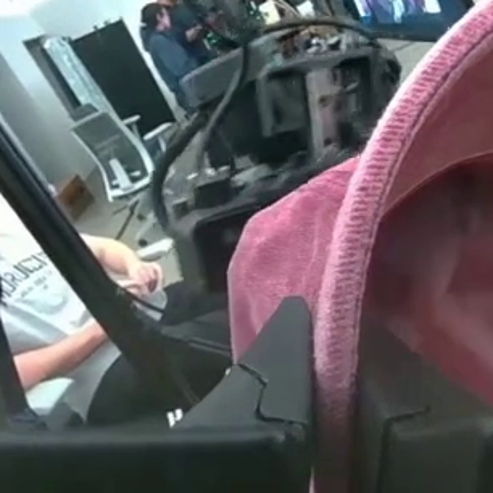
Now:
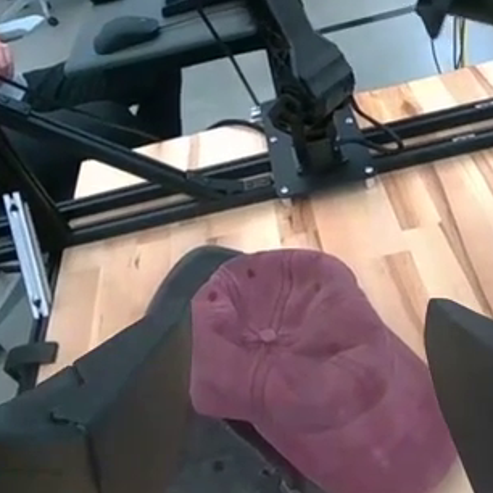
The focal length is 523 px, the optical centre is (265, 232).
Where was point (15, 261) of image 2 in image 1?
hidden
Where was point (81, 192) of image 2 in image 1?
hidden
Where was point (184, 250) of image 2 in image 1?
hidden
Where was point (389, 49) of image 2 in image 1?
hidden
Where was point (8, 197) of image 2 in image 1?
[173, 415]
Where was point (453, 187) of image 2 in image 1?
out of view
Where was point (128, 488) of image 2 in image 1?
on the gripper
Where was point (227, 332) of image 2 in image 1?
out of view
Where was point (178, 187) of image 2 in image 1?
hidden
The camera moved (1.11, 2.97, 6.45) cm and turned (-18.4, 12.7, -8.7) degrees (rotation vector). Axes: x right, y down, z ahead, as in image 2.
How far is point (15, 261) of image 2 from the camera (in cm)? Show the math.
Same point in image 1: hidden, so can't triangulate
Estimated depth ~ 69.5 cm
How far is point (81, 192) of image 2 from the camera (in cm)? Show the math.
Same point in image 1: hidden, so can't triangulate
Estimated depth ~ 76.6 cm
